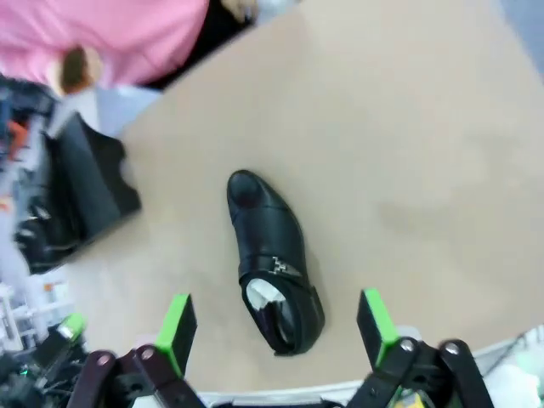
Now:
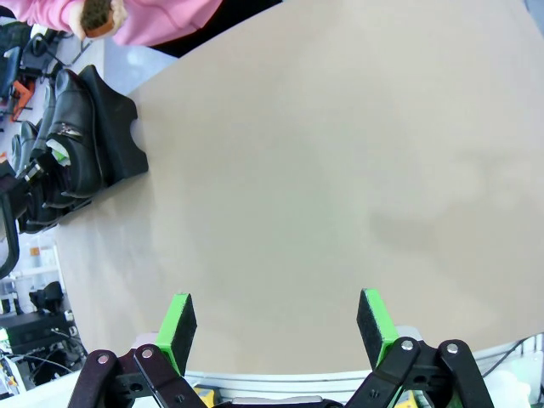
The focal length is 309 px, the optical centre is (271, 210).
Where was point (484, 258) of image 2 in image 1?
[469, 261]
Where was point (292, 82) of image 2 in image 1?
[263, 109]
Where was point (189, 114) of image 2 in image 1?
[172, 149]
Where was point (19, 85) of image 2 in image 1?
[14, 124]
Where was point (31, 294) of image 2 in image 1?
[49, 329]
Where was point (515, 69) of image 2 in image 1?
[483, 64]
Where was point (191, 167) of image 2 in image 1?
[180, 201]
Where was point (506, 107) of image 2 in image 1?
[477, 105]
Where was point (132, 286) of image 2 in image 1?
[139, 316]
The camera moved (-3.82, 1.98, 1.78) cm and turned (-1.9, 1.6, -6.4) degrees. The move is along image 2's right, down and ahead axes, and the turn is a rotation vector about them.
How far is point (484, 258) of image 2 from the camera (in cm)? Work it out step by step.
In image 1: (469, 261)
Lens distortion: too large to triangulate
Depth by eye: about 33.3 cm
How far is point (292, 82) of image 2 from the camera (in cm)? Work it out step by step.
In image 1: (263, 109)
Lens distortion: too large to triangulate
Depth by eye: about 43.7 cm
